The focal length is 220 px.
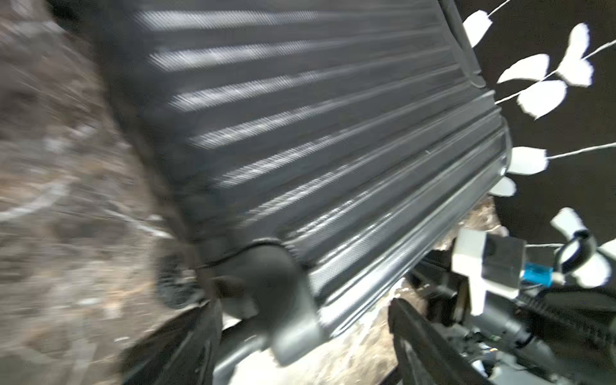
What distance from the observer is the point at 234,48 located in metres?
0.127

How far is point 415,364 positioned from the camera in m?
0.079

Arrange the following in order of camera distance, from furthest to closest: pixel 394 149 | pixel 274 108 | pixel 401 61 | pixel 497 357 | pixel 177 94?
1. pixel 497 357
2. pixel 401 61
3. pixel 394 149
4. pixel 274 108
5. pixel 177 94

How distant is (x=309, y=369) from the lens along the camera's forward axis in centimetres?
31.8

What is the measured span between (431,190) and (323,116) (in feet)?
0.331

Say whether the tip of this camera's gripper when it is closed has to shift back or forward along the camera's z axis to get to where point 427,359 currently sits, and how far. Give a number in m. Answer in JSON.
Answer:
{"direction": "back", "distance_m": 0.026}

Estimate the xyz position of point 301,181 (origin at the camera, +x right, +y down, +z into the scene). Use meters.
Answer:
(-0.001, -0.003, 0.129)

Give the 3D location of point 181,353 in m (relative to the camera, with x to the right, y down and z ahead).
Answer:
(-0.037, 0.047, 0.065)

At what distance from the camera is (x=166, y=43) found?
112 mm

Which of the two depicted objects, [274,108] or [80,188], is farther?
[80,188]

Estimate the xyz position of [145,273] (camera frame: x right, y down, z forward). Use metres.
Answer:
(-0.190, 0.096, 0.258)

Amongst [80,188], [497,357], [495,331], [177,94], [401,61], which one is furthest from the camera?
[497,357]

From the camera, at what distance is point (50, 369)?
8.41 inches

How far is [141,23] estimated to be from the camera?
10.9cm

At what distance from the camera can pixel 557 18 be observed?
0.460 m

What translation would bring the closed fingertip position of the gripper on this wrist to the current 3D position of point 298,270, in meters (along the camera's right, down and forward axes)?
(-0.003, -0.008, 0.023)

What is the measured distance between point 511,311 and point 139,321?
40.3 cm

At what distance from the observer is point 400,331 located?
0.281 feet

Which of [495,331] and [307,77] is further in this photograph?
[495,331]

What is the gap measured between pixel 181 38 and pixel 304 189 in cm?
10.1

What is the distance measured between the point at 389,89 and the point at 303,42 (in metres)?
0.075

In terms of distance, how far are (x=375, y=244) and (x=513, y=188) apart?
0.711m

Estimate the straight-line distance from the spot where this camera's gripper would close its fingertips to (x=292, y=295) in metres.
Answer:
0.022

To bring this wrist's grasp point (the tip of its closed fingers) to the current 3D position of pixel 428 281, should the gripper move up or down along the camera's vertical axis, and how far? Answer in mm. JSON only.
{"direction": "down", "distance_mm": 49}

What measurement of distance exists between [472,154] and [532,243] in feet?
2.131

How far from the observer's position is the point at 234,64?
4.93 inches
